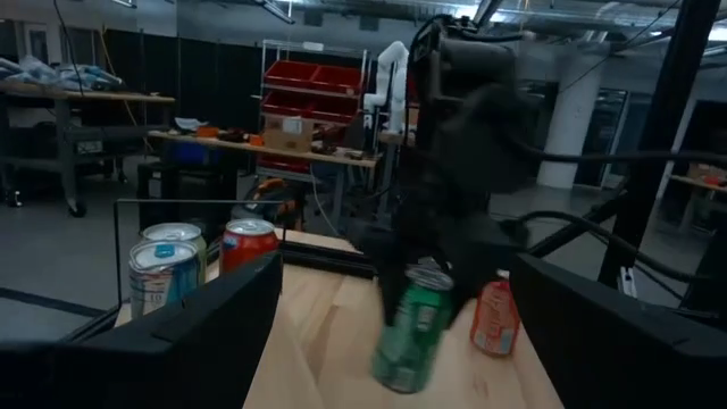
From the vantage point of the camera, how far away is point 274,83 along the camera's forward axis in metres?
4.35

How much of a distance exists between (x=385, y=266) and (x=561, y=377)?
256mm

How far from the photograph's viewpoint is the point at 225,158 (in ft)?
10.76

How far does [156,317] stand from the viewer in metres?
0.07

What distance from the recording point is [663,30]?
4.24 metres

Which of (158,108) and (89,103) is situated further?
(158,108)

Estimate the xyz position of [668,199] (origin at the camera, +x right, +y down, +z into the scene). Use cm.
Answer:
(418.8, -11.7, 502.6)

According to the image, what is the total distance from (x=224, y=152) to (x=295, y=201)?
1.00 meters

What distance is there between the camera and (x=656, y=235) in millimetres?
4682

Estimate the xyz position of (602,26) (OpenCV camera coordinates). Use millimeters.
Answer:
(2853, -2182, 4377)

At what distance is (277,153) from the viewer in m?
2.96

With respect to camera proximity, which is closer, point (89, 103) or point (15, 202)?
point (15, 202)

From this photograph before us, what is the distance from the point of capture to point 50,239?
2659mm

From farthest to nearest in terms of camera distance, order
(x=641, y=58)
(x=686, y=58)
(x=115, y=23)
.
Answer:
(x=641, y=58)
(x=115, y=23)
(x=686, y=58)

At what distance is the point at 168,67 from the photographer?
445.2 cm

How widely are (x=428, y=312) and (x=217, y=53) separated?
16.243 feet

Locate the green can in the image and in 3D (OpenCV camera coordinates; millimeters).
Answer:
[411, 325], at (45, 115, 358)

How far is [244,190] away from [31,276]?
1659 mm
